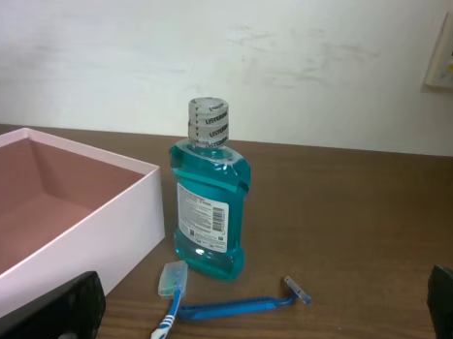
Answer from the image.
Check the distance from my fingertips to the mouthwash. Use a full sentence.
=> Measured from the fingertips, the mouthwash is 16.7 centimeters away.
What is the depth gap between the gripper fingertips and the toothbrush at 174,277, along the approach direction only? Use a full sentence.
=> Looking down the gripper's axis, the fingertips are behind the toothbrush at 174,277 by 16.0 centimeters.
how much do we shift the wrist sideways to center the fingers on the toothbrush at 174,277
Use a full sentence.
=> The lateral shift required before the jaws line up with the toothbrush at 174,277 is 7.8 centimeters left.
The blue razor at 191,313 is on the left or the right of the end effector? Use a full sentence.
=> Aligning the TCP with the blue razor at 191,313 requires a shift to the left.
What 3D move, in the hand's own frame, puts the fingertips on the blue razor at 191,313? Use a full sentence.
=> Measured from the fingertips in the gripper's own frame, the blue razor at 191,313 lies 5.5 centimeters left, 15.0 centimeters down and 12.3 centimeters forward.
